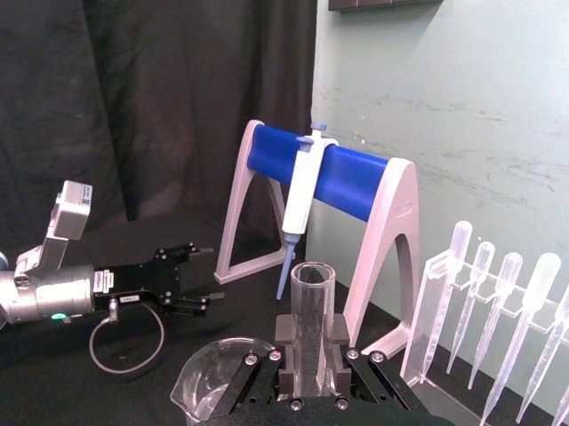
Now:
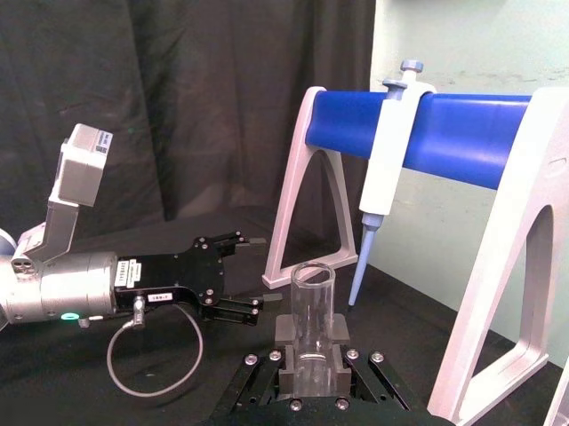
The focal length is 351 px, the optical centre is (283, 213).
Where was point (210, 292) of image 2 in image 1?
[168, 294]
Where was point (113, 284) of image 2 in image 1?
[92, 290]
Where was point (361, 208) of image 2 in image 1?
[283, 229]
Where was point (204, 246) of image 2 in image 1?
[164, 256]
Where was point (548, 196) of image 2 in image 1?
[401, 228]
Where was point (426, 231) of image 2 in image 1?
[359, 226]
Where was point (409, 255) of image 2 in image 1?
[346, 246]
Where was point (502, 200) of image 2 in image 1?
[370, 230]
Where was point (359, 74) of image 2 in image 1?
[302, 90]
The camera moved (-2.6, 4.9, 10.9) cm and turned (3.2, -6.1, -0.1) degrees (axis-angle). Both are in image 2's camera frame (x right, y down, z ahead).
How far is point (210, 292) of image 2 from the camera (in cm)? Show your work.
Same point in image 1: (168, 294)
Lens distortion: small
With the camera's turn undone = (168, 294) rotated by (-3.2, 6.1, 0.1) degrees = (207, 312)
Shift in y = 312 - 292 = 20 px
Pixels from centre = 312 - 213 = 99 px
Depth = (focal length × move down - pixels from centre × move ahead) / shift = (351 × 4.9 - 99 × 10.9) / 20 = (1719.9 - 1079.1) / 20 = 640.8 / 20 = 32.0 cm
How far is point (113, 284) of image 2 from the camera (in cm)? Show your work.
Same point in image 1: (92, 290)
Lens distortion: small
With the camera's turn undone = (92, 290) rotated by (-3.2, 6.1, 0.1) degrees = (136, 306)
Shift in x = 136 - 113 = 23 px
Pixels from centre = 136 - 283 = -147 px
Depth = (focal length × move right - pixels from centre × move ahead) / shift = (351 × (-2.6) - (-147) × 10.9) / 23 = (-912.6 - (-1602.3)) / 23 = 689.7 / 23 = 30.0 cm
